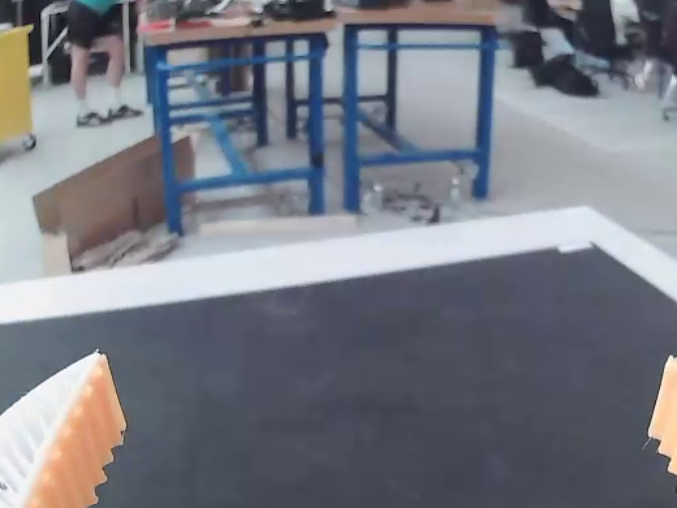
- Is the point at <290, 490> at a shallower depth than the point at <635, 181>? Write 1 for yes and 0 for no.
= 1
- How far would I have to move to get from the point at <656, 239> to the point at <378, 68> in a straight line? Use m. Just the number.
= 2.91
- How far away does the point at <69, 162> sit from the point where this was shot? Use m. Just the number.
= 4.20
